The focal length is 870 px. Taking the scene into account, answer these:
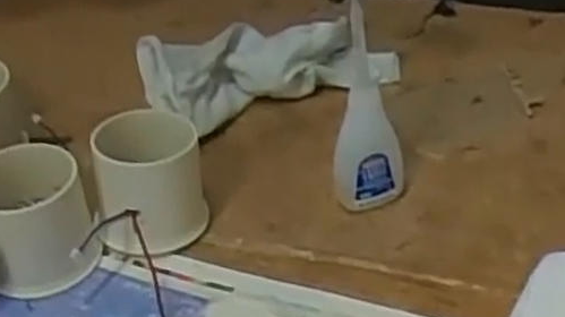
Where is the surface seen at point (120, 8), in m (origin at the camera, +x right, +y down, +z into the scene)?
(-0.122, -0.113, 0.649)

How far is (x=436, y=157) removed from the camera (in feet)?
1.525

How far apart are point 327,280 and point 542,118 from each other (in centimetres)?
17.4

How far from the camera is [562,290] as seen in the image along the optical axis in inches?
11.79

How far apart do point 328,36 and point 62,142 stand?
0.171 metres

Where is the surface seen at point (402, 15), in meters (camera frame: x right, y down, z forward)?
(0.083, -0.099, 0.601)

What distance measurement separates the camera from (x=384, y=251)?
1.343 ft

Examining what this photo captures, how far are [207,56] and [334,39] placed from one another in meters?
0.080

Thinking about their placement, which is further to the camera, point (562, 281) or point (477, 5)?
point (477, 5)

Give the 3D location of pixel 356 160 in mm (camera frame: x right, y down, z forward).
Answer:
(35, 1, 421)

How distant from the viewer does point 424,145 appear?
473mm

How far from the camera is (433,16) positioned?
600mm

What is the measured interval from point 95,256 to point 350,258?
122 millimetres

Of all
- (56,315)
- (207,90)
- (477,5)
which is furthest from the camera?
(477,5)

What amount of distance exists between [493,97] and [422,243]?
0.140 metres

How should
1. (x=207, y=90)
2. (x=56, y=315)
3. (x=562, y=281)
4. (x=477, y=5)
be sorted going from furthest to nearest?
(x=477, y=5)
(x=207, y=90)
(x=56, y=315)
(x=562, y=281)

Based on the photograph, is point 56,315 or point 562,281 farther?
point 56,315

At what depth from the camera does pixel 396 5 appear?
2.007 ft

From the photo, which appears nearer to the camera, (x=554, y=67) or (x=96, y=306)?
(x=96, y=306)

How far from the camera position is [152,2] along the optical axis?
25.66 inches

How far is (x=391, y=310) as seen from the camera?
0.377 metres

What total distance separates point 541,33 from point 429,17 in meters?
0.075

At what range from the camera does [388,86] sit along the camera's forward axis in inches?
20.79
